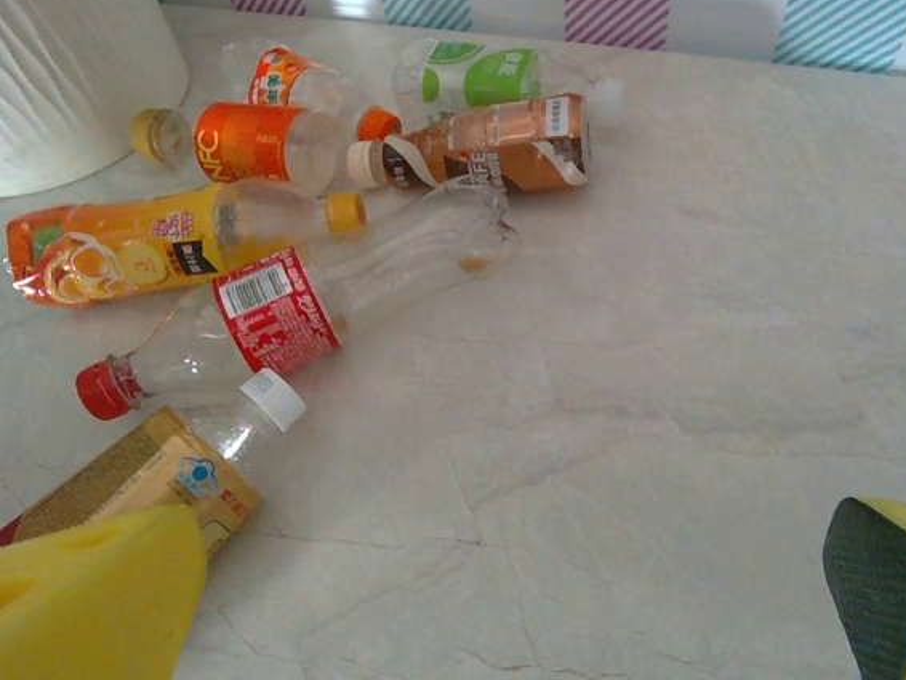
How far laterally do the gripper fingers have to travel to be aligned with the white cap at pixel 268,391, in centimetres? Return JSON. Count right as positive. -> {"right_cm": -11.6}
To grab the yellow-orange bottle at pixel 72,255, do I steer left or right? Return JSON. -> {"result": "left"}
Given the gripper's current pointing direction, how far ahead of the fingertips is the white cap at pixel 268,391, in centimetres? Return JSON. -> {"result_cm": 18.2}
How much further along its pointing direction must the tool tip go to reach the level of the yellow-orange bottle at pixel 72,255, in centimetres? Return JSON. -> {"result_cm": 26.4}
